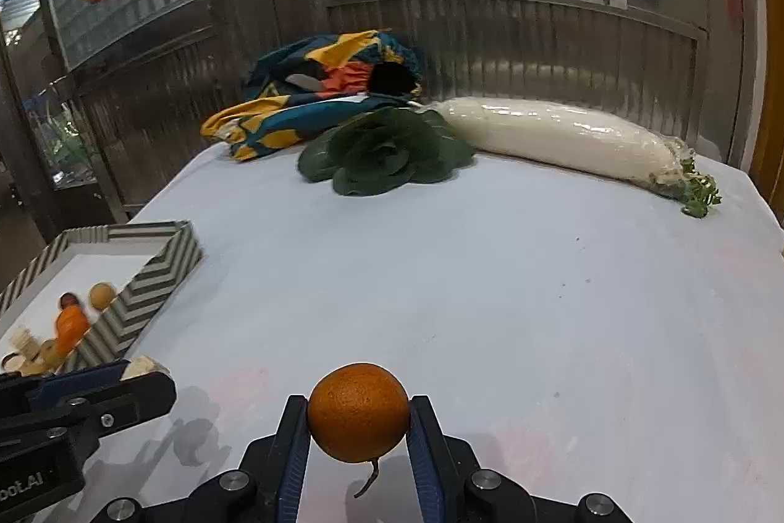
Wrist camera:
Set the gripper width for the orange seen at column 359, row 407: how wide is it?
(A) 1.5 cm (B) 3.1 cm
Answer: (B)
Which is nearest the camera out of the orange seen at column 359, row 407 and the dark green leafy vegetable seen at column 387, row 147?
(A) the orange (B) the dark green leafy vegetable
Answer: (A)
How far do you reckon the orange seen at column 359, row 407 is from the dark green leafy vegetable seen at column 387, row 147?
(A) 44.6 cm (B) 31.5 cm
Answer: (B)
